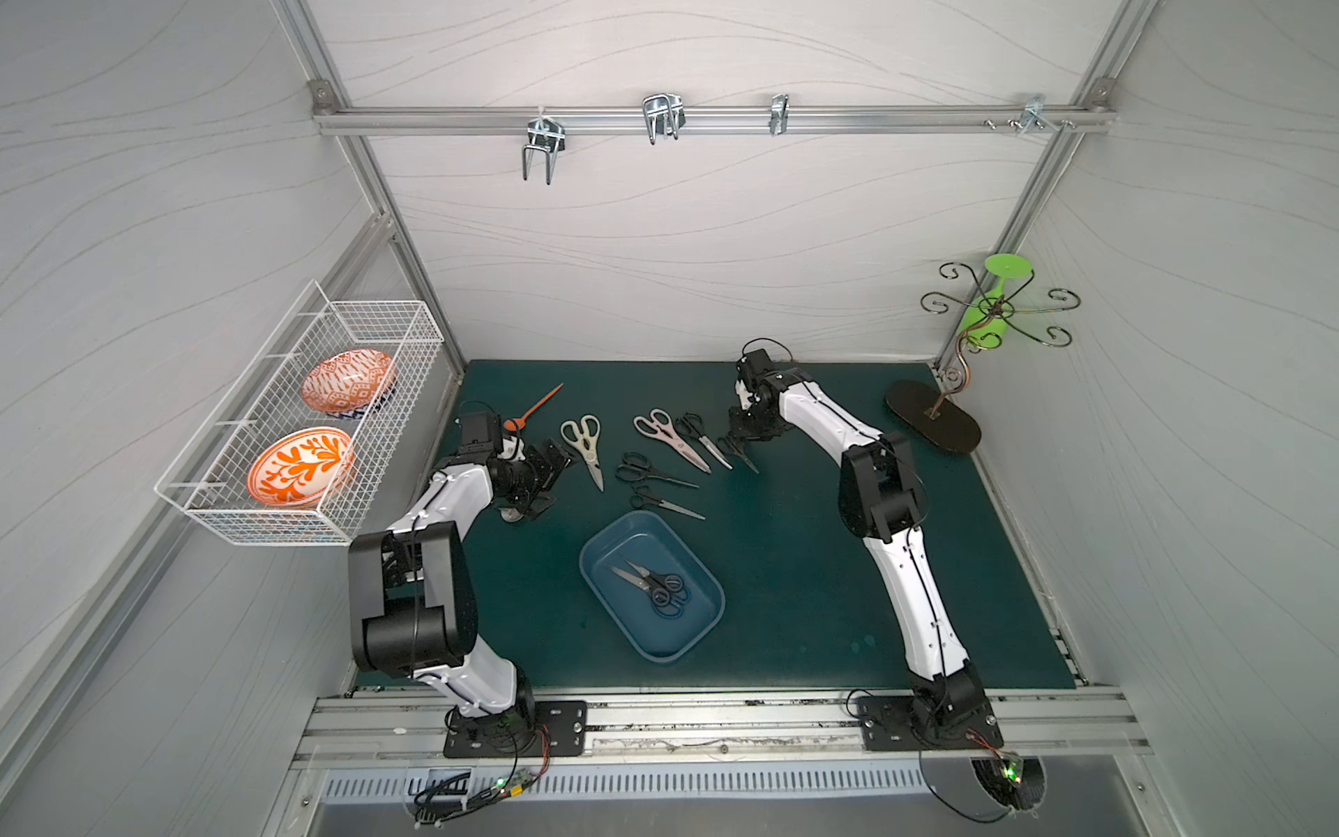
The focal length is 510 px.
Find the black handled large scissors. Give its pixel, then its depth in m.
(659, 587), 0.873 m
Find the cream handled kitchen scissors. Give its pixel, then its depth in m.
(584, 434), 1.094 m
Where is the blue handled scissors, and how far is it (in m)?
(677, 604), 0.861 m
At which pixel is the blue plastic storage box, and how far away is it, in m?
(642, 538), 0.942 m
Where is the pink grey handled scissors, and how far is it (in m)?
(657, 424), 1.115 m
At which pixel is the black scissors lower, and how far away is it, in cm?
(643, 496), 100.4 cm
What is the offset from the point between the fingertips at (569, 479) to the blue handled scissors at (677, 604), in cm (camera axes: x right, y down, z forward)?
19.7, 20.2, -6.7
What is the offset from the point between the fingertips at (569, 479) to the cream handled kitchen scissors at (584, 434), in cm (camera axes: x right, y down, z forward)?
-0.4, -7.5, 16.5
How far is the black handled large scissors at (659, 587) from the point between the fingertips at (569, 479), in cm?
25.0
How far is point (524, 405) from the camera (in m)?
1.144
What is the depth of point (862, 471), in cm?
65.4
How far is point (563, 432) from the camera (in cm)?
110.0
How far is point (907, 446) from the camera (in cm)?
67.1
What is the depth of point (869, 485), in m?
0.660
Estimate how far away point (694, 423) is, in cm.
111.9
